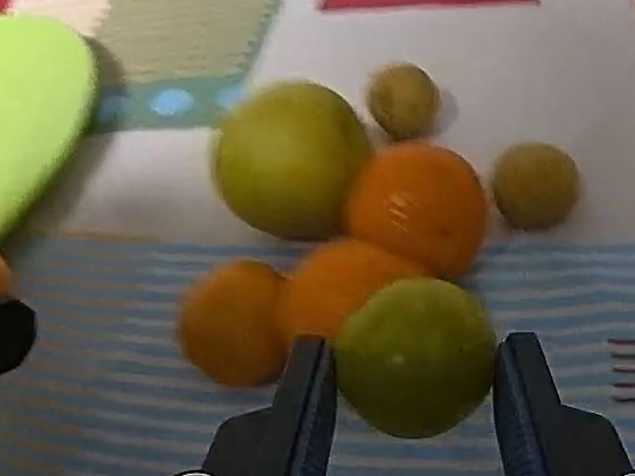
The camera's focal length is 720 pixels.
Operator: Sorting the round green fruit located at (413, 356) and the large green fruit located at (289, 150) by pixel x in ascending order, which comes first, the large green fruit located at (289, 150) or the round green fruit located at (413, 356)?
a: the round green fruit b: the large green fruit
Robot: b
Operator: If this photo were rotated 90 degrees clockwise, would the large green fruit located at (289, 150) be above or below the round green fruit located at (413, 356)?
a: below b: above
Robot: b
Operator: If they were matching objects, which would take up fewer pixels in this wrist-camera shot, the round green fruit located at (413, 356) or the large green fruit located at (289, 150)?
a: the large green fruit b: the round green fruit
Robot: a
Operator: Considering only the round green fruit located at (413, 356) and the large green fruit located at (289, 150), is the round green fruit located at (413, 356) in the foreground or the background?
a: the background b: the foreground
Robot: b
